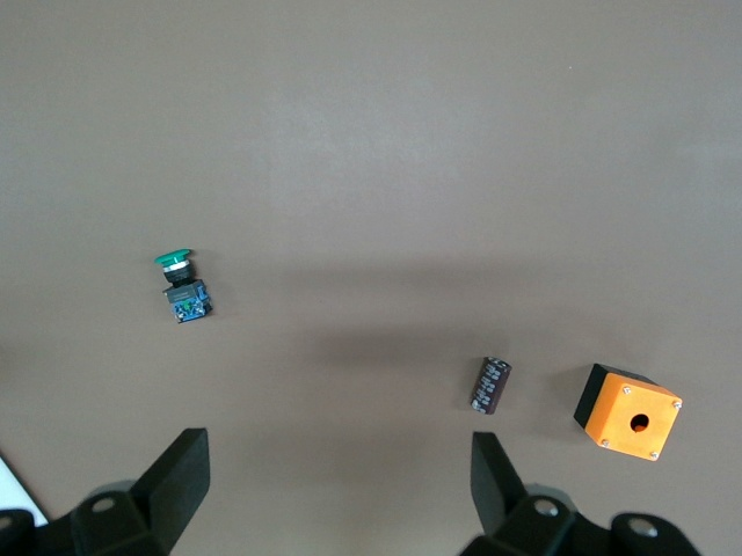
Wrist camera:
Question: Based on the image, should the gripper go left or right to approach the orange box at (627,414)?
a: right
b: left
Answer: a: right

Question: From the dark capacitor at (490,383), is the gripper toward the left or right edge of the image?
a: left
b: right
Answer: a: left

